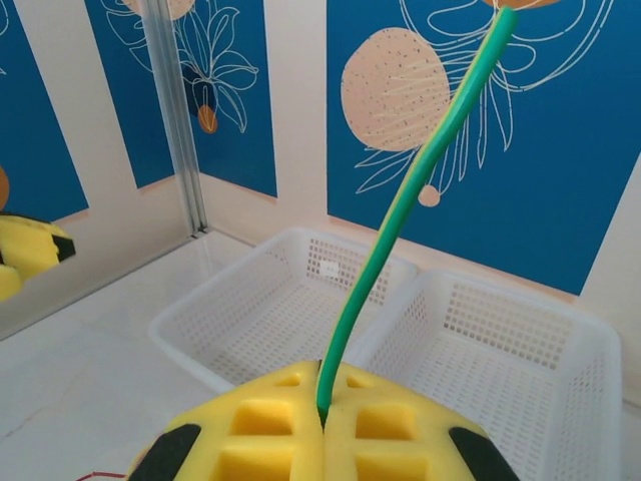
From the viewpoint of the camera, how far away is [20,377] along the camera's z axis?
583mm

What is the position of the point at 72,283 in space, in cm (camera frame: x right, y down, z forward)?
(-50.1, 8.7, 79.5)

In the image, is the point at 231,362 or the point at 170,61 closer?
the point at 231,362

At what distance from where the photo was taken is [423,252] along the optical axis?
64.4 cm

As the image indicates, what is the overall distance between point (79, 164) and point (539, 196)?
2.557 feet

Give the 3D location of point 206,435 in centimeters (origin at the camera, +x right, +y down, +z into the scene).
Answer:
(-1.8, 3.1, 6.1)

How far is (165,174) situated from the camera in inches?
35.51

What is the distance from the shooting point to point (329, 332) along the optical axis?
643mm

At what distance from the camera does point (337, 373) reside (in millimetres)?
74

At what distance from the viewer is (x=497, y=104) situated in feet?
1.592

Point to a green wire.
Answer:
(401, 214)

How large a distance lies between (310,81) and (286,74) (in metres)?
0.051

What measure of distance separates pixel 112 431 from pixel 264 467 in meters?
0.558

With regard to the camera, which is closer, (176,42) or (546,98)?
(546,98)

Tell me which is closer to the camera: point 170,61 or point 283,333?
point 283,333

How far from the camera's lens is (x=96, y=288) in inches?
31.63

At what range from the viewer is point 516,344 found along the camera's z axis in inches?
22.71

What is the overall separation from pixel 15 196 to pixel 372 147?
0.612 metres
